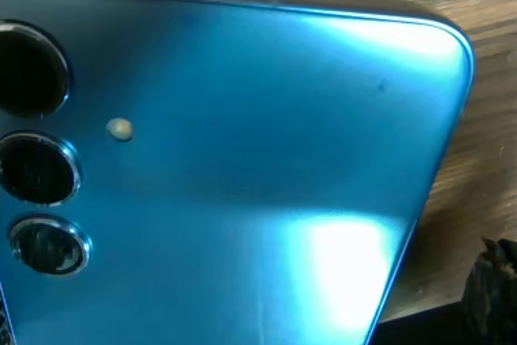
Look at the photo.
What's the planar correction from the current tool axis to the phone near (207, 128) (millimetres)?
left: 1mm, up: 40mm

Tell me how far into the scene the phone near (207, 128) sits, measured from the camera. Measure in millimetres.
72mm

